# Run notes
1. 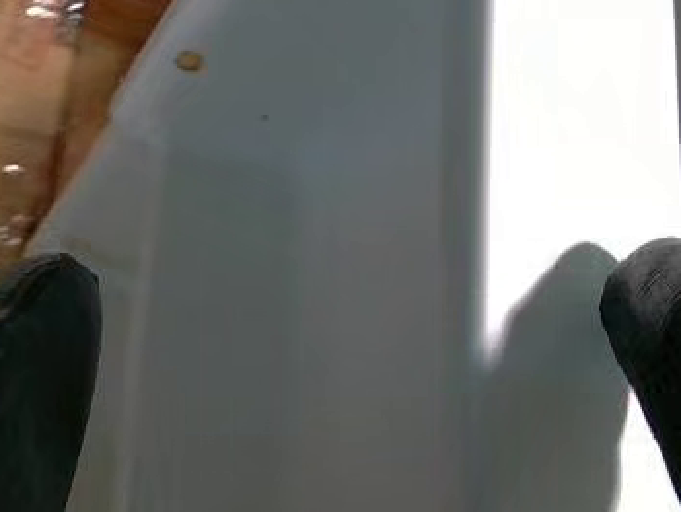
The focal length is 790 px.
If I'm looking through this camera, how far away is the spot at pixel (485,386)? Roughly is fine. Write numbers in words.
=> Ten centimetres.
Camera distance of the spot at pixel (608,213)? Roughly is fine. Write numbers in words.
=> Eleven centimetres.
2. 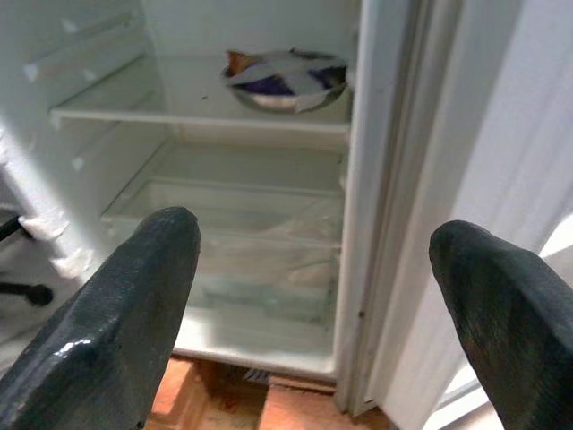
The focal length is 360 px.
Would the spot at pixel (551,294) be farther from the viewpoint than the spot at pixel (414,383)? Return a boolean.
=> False
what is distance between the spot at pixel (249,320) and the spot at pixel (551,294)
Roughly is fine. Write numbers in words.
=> Sixty-four centimetres.
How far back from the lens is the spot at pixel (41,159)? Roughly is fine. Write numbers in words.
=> Forty-five centimetres.
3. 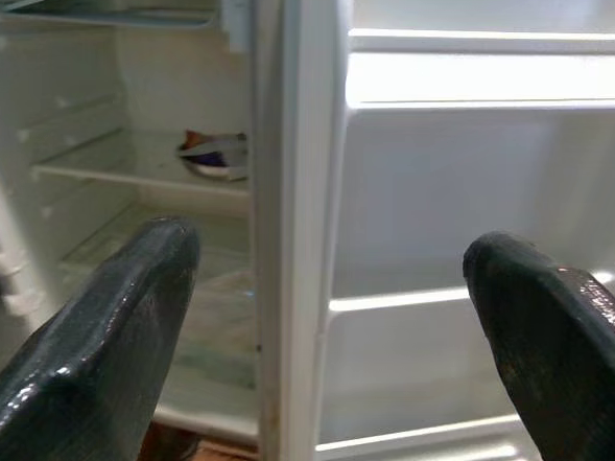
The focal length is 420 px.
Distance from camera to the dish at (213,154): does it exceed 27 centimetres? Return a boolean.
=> True
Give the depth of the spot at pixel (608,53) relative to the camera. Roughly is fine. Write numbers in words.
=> Thirty-six centimetres.
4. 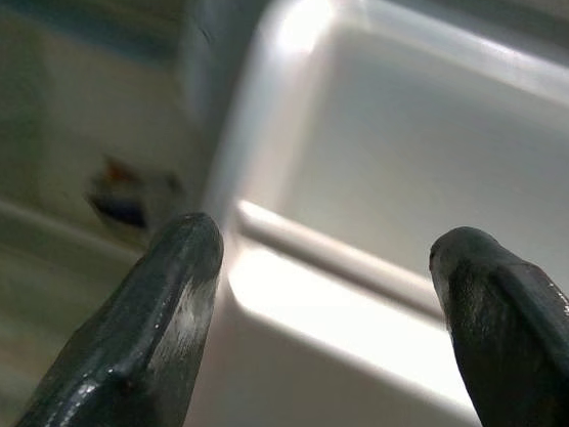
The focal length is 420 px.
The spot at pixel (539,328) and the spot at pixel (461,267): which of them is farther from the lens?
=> The spot at pixel (461,267).
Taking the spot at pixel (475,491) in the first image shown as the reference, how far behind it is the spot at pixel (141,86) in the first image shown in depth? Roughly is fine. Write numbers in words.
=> Fifteen centimetres.
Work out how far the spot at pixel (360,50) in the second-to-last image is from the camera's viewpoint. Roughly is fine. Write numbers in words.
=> Thirty-one centimetres.
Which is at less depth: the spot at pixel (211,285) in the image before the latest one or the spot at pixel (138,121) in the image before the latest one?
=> The spot at pixel (211,285) in the image before the latest one.
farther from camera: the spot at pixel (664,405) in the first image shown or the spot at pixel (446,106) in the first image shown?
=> The spot at pixel (446,106) in the first image shown.
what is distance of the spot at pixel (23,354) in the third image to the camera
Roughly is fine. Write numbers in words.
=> Six centimetres.
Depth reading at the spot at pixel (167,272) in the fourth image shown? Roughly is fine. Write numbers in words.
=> Seven centimetres.
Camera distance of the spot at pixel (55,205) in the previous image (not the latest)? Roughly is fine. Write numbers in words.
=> Sixty-nine centimetres.
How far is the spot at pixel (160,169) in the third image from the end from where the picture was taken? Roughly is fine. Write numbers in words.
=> Sixty-nine centimetres.
